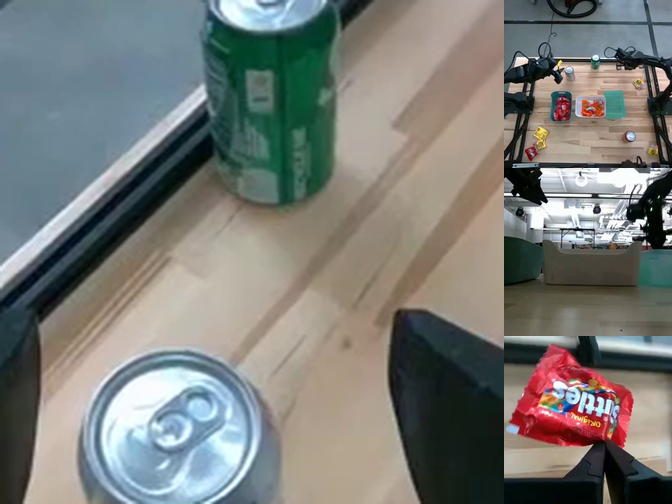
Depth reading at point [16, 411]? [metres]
Maybe 0.089 meters.
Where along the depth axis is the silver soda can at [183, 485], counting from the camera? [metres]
I'd say 0.241 meters.
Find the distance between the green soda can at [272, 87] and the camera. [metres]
The green soda can at [272, 87] sits about 0.376 meters away.
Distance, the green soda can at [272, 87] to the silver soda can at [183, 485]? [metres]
Estimated: 0.199 meters.
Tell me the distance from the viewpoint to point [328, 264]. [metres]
Looks like 0.431 meters.
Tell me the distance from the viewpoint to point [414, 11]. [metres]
I'd estimate 0.545 meters.
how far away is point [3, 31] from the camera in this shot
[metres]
I'd estimate 1.914 meters.
